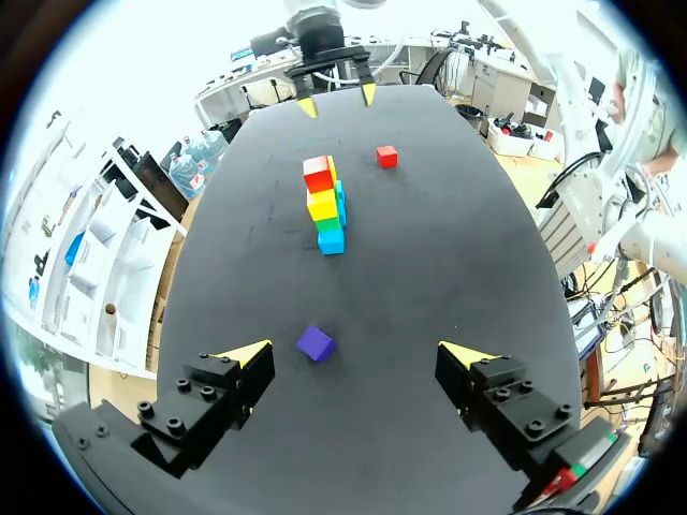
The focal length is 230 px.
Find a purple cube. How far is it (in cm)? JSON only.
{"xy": [316, 343], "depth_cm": 23.5}
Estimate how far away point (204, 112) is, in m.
1.929
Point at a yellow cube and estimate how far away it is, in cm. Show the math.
Pixel: (320, 203)
Endpoints: (307, 206), (336, 203)
Apparent span = √((336 - 307)² + (206 - 203)²) = 29 px
Physical span ≈ 3.4 cm
Depth = focal length · physical span / apparent span = 230 · 3.4 / 29 = 27.0 cm
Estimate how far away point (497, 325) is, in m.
0.240
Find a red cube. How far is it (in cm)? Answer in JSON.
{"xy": [318, 177], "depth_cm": 23.8}
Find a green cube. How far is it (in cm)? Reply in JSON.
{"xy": [330, 224], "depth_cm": 28.5}
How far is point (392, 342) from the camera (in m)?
0.252
